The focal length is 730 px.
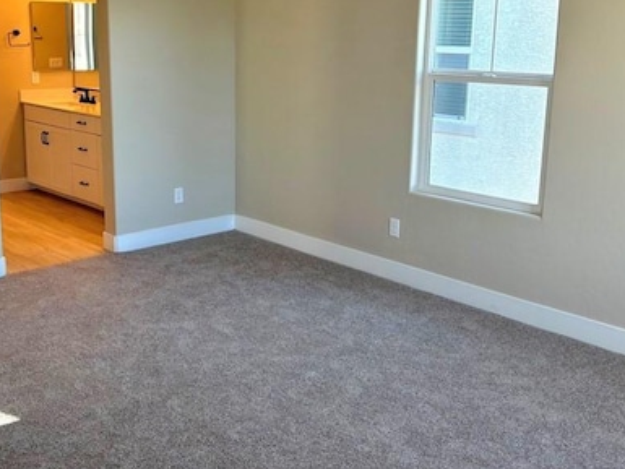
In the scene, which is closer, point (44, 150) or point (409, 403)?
point (409, 403)

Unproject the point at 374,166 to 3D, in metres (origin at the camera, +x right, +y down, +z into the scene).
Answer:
(0.39, -0.44, 4.71)

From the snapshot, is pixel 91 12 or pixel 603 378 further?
pixel 91 12

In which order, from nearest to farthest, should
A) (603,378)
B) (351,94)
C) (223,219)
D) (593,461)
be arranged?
(593,461) → (603,378) → (351,94) → (223,219)

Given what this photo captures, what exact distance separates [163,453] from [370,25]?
2.91m

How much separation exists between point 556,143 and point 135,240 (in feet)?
9.62

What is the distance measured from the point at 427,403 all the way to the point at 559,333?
1.12 m

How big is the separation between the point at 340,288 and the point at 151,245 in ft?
5.08

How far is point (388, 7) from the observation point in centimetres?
439

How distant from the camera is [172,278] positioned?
4.64 meters

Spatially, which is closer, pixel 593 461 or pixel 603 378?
pixel 593 461

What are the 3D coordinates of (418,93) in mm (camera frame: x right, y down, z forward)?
(629, -848, 4366)

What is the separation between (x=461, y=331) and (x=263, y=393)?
1.26 meters

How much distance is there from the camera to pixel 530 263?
13.3ft

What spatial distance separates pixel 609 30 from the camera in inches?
139

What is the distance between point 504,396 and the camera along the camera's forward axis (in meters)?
3.30

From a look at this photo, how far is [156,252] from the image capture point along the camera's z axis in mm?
5178

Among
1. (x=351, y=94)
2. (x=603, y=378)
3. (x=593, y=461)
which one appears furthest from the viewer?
(x=351, y=94)

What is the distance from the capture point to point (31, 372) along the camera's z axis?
11.0 feet

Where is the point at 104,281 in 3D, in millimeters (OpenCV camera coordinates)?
(-1314, 296, 4557)

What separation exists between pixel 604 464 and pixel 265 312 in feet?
6.34

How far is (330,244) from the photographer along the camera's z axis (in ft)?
16.8

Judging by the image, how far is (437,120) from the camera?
172 inches
